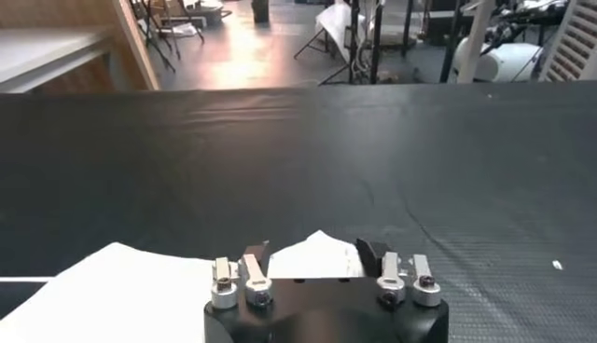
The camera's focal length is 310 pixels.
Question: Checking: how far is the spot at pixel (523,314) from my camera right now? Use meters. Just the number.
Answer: 0.181

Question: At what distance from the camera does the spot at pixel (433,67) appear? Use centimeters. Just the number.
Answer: 267.4

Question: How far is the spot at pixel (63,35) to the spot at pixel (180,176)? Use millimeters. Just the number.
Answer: 946

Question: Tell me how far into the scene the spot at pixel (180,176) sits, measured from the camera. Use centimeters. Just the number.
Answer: 30.9

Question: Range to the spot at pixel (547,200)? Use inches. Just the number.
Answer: 9.9

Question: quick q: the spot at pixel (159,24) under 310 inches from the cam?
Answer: Yes

